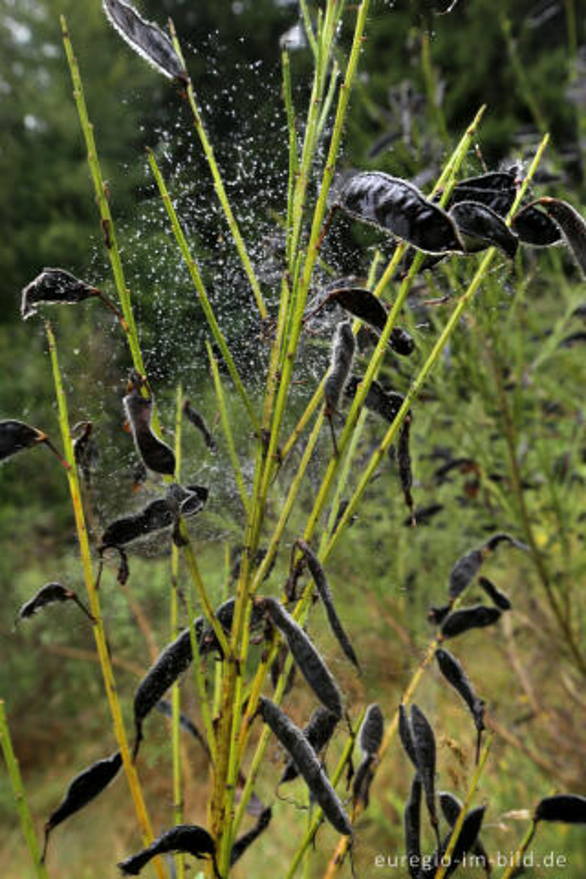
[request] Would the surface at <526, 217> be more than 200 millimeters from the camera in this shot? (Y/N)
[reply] Y
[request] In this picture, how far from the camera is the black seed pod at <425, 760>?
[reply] The depth is 30.6 centimeters.
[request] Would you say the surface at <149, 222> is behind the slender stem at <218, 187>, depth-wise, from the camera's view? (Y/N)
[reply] Y
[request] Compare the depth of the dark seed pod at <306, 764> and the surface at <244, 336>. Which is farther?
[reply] The surface at <244, 336> sits farther back.
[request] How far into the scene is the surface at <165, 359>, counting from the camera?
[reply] About 34.6 centimeters.
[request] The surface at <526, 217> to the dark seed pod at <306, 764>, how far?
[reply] Approximately 15.9 centimeters.
